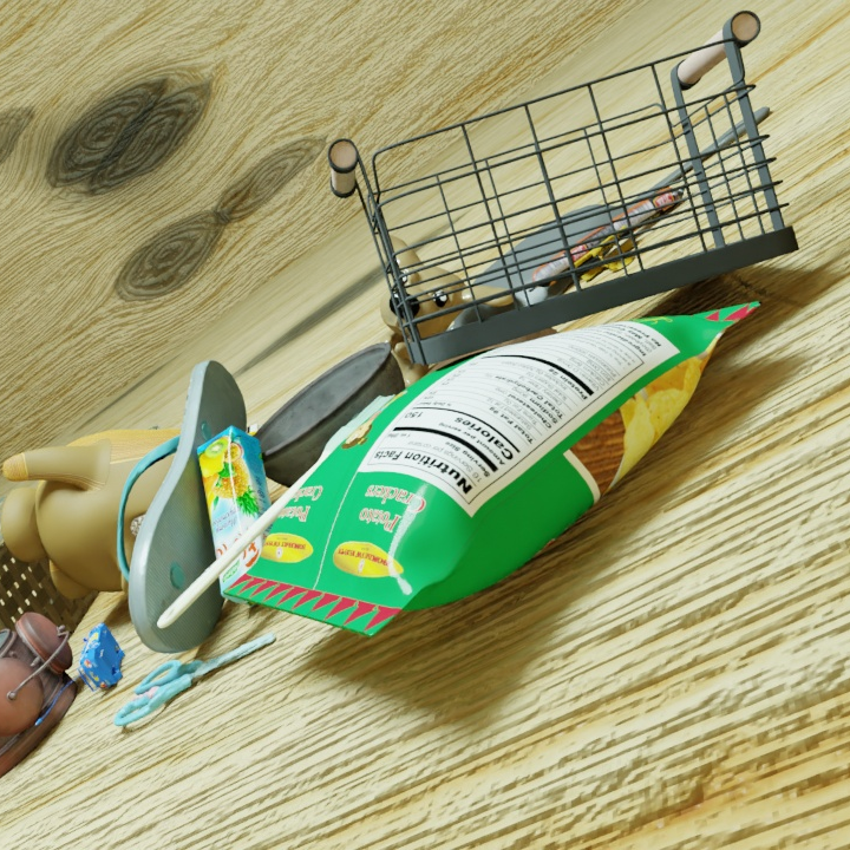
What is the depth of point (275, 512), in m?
0.708
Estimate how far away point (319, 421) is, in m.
0.817
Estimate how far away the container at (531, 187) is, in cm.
63.6
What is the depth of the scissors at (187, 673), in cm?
70.1
